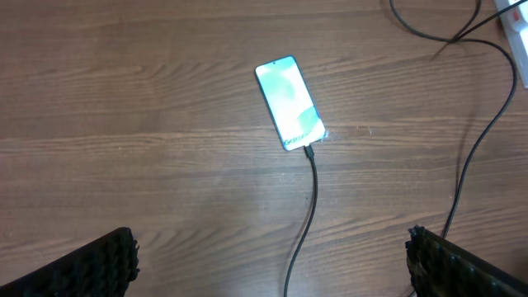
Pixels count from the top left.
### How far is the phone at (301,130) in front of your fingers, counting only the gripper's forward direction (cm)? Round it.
35

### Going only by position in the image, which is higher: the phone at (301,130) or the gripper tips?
the phone at (301,130)

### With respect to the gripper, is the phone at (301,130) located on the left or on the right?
right

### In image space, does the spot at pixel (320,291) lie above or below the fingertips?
below

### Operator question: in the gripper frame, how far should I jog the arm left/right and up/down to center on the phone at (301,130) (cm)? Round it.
right: 6 and down: 10

